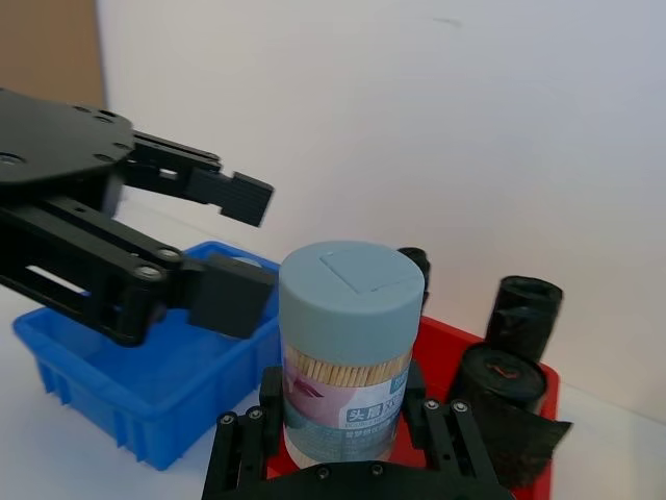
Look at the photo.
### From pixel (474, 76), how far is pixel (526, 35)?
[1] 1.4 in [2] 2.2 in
[2] 2.2 in

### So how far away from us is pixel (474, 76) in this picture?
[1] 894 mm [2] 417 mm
[2] 417 mm

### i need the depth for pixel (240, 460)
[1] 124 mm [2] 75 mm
[1] 124 mm

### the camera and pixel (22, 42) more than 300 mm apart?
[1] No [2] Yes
[2] Yes

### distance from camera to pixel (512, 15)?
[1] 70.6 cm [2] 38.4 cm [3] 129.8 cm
[2] 38.4 cm

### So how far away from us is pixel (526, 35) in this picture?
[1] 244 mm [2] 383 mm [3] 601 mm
[2] 383 mm

